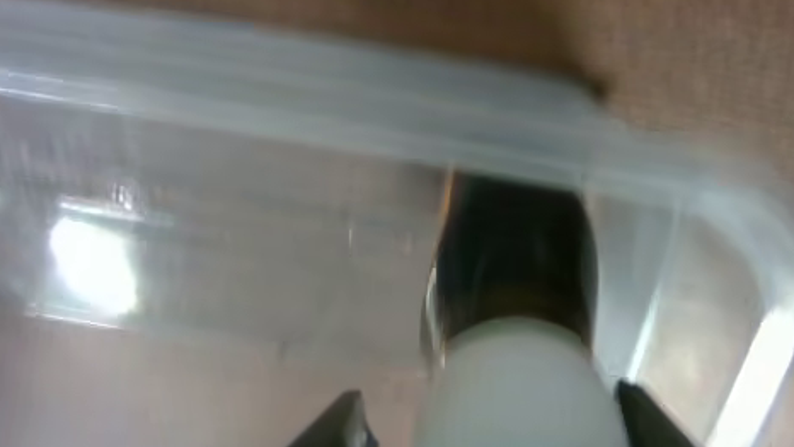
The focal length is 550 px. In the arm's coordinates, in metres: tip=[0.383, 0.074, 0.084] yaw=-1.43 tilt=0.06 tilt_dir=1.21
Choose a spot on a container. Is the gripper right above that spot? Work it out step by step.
Container: at (189, 166)
Spot straight below the gripper: (483, 215)
Gap right in the image ~ -0.095 m
Gap up in the image ~ 0.015 m
Image right, in the arm's axes = (cos(yaw), sin(yaw)) = (cos(-1.43), sin(-1.43)) = (0.140, -0.990)
Image up, in the arm's axes = (-sin(yaw), cos(yaw)) = (0.990, 0.140)
Move = gap right * image right + gap up * image up = -0.095 * (0.140, -0.990) + 0.015 * (0.990, 0.140) = (0.002, 0.096) m
New position = tip + move = (0.383, 0.074) + (0.002, 0.096) = (0.385, 0.170) m
Length of the move = sqrt(0.002**2 + 0.096**2) = 0.096 m
Lined up (within 0.02 m)? 0.096 >= 0.02, so no
